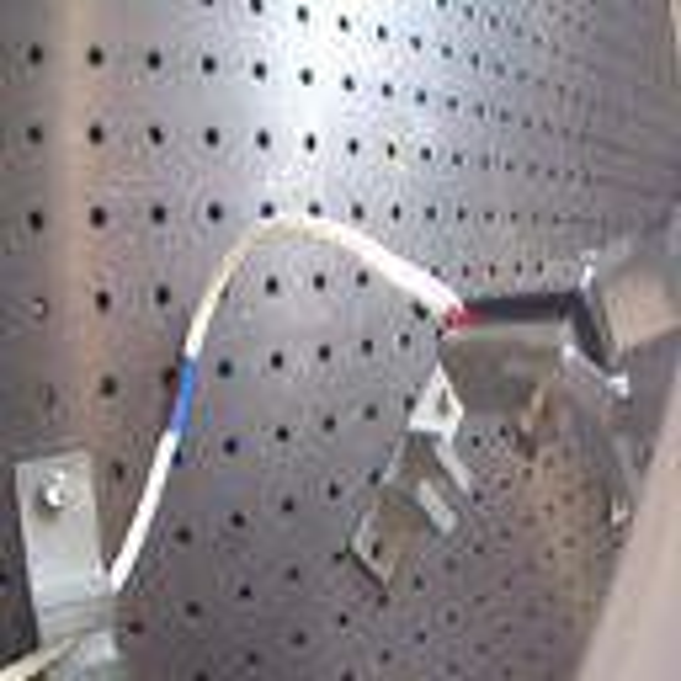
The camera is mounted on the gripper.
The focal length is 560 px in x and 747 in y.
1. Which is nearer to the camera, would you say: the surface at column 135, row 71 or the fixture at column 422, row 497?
Pretty sure it's the surface at column 135, row 71.
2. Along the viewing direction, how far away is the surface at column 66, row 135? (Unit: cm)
I'd estimate 19.2 centimetres.
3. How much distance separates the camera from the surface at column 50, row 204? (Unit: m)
Roughly 0.189 metres.
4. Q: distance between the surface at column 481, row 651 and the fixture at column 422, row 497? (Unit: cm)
That's roughly 12.7 centimetres.
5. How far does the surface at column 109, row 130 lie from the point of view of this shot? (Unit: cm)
Close to 20.2 centimetres.
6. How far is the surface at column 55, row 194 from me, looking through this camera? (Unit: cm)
About 19.1 centimetres.
